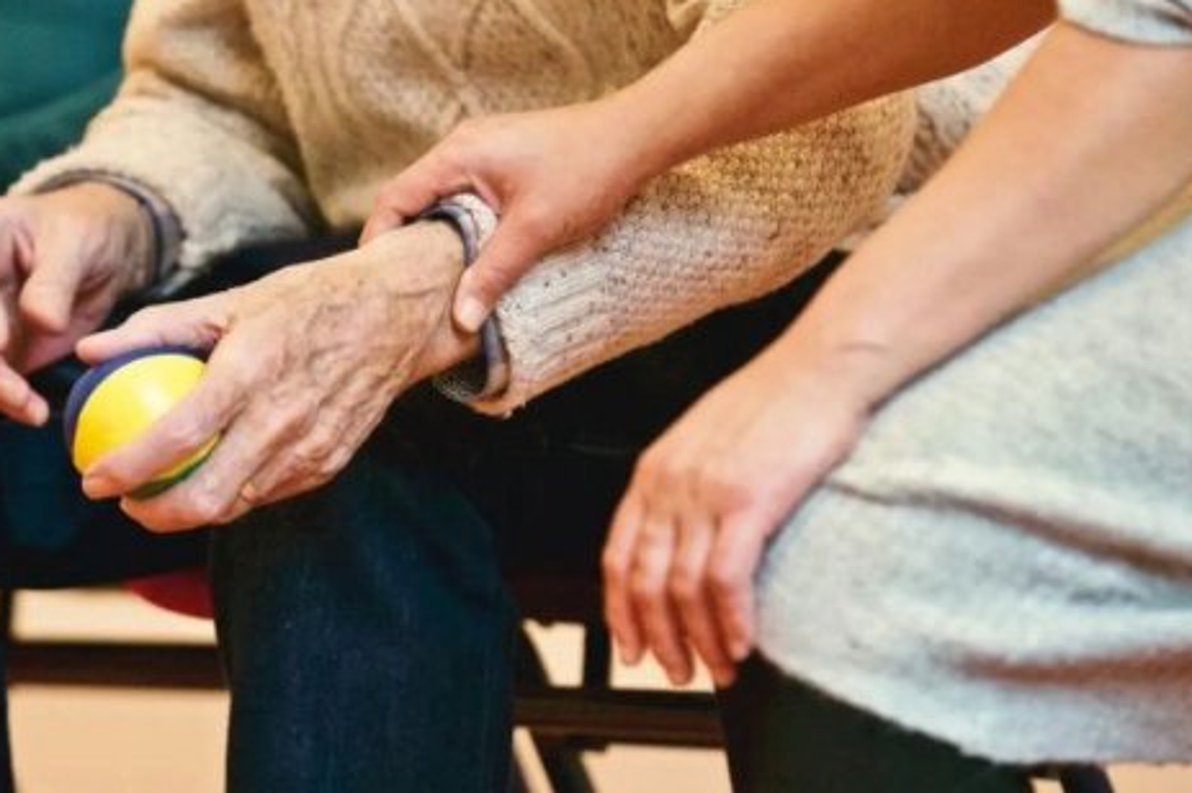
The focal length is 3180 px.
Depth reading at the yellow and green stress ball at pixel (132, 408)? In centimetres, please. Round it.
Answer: approx. 123 centimeters
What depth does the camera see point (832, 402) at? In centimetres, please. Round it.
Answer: approx. 112 centimeters
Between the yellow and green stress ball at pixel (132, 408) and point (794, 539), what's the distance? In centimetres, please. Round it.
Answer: approx. 27 centimeters
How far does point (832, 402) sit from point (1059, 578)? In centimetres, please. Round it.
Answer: approx. 10 centimeters
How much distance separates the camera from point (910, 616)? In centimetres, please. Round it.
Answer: approx. 109 centimeters
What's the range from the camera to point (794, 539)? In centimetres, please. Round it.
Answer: approx. 111 centimeters
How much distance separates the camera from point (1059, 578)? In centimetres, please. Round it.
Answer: approx. 109 centimeters
